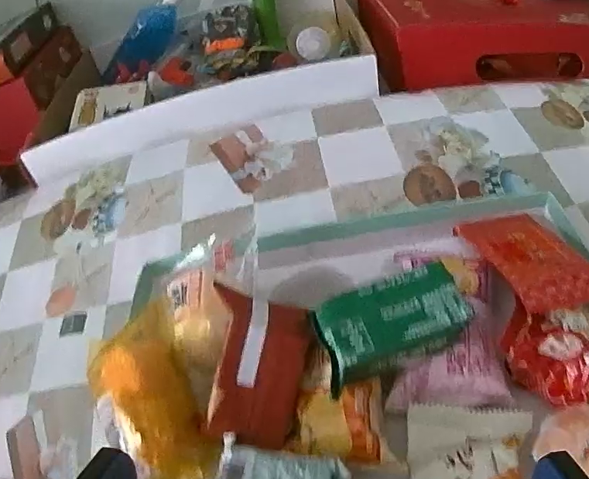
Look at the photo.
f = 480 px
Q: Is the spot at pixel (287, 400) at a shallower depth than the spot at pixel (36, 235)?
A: Yes
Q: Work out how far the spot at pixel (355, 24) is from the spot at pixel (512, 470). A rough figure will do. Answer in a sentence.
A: As the crow flies, the spot at pixel (355, 24) to the spot at pixel (512, 470) is 21 inches.
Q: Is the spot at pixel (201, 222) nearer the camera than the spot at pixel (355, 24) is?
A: Yes
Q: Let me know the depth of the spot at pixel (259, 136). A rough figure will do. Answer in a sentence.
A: Seen from the camera, the spot at pixel (259, 136) lies at a depth of 17 inches.
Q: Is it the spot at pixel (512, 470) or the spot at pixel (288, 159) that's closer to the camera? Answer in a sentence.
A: The spot at pixel (512, 470) and the spot at pixel (288, 159) differ in depth, and the closer of them is the spot at pixel (512, 470).
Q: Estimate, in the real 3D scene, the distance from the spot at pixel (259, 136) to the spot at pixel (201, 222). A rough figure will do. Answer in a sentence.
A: The distance from the spot at pixel (259, 136) to the spot at pixel (201, 222) is 4 inches.
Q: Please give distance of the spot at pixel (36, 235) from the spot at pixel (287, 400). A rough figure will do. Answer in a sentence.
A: In the real scene, the spot at pixel (36, 235) and the spot at pixel (287, 400) are separated by 13 inches, point to point.
